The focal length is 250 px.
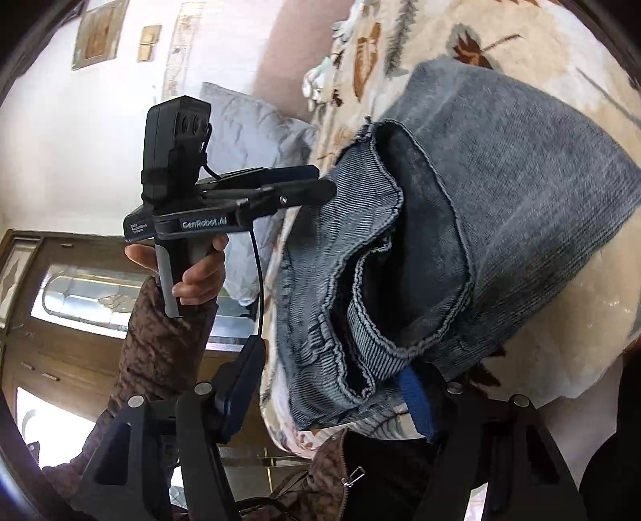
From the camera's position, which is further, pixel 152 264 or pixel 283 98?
pixel 283 98

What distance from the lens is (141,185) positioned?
0.917m

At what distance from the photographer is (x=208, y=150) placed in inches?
21.19

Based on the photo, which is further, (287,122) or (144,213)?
(287,122)

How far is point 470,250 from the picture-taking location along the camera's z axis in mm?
103

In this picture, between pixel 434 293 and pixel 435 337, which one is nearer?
pixel 435 337

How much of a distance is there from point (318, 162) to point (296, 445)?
57.5 cm

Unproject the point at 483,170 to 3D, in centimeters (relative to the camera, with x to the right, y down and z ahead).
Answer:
(7.6, -5.0, 9.2)

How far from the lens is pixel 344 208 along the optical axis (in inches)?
6.25

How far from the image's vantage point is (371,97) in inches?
9.96

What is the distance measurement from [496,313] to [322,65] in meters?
0.662

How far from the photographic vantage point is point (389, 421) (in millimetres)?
195

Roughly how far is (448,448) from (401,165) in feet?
0.495

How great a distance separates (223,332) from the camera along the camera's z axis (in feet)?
3.354

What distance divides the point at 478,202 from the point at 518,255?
3.6 cm

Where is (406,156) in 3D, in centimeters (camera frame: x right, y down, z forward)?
(5.3, -7.5, 13.9)

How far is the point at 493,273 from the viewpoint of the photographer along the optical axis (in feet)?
0.288

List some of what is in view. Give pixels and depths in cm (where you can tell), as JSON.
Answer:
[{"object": "wooden door", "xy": [60, 321]}, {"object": "grey pillow", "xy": [248, 131], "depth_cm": 47.4}]
